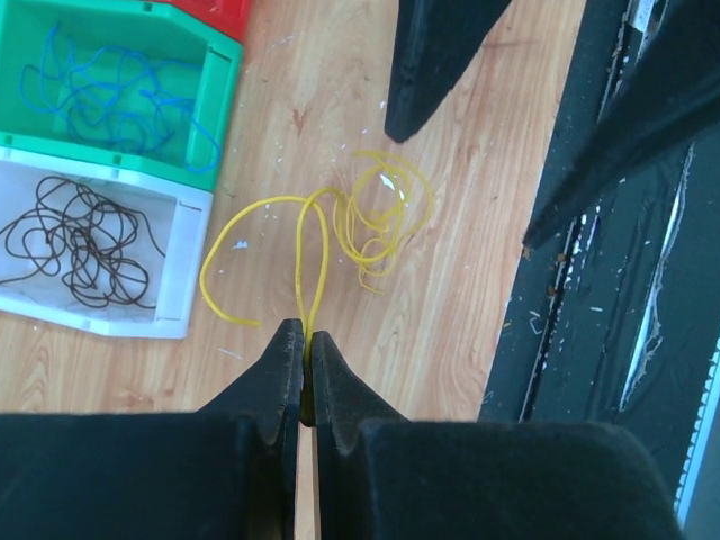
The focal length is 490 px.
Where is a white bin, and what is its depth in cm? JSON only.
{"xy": [1, 174], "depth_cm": 38.1}
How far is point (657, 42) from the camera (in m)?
0.09
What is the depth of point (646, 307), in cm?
37.4
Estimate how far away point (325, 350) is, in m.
0.12
